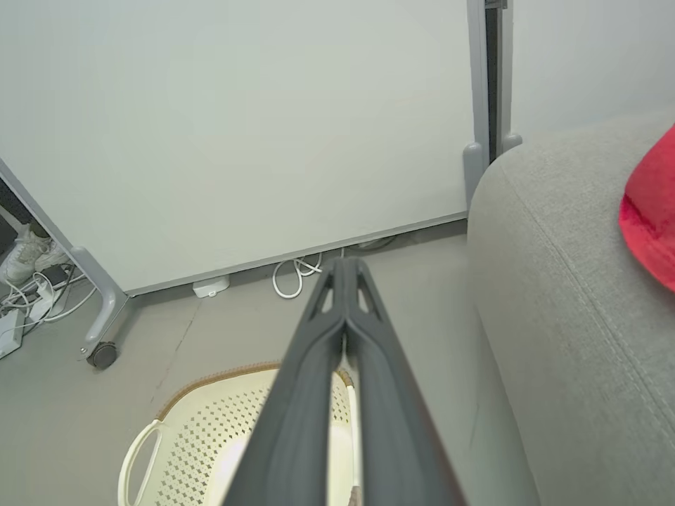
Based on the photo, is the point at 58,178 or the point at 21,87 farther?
the point at 58,178

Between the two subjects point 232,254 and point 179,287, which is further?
point 179,287

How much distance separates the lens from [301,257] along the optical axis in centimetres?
93.9

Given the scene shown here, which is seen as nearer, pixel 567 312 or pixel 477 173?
pixel 567 312

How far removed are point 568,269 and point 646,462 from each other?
13.8 cm

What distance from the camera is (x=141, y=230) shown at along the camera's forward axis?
80.6cm

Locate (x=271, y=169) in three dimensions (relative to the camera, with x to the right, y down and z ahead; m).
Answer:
(-0.138, -0.174, 0.717)

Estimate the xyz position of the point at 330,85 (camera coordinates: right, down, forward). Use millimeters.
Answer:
(-14, -306, 619)

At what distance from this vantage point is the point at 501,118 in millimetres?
658

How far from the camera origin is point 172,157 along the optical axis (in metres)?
0.698

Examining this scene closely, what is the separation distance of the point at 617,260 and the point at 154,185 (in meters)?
0.789

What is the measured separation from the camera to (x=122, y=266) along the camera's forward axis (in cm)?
87.2

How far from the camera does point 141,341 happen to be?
2.844ft

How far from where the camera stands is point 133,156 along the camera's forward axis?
0.695 meters

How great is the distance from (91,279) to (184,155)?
0.455 m

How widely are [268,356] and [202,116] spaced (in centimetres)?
49.3

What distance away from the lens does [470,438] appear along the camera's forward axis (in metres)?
0.490

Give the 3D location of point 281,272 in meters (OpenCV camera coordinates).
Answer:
(-0.151, 0.051, 0.924)

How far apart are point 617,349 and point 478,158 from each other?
571 millimetres

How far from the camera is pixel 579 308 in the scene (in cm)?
24.0

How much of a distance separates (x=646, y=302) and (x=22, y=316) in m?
1.545

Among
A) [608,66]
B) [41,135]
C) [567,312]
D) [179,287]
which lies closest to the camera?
[567,312]

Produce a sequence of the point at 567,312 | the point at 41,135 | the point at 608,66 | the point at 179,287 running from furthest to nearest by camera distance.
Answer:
the point at 179,287
the point at 41,135
the point at 608,66
the point at 567,312
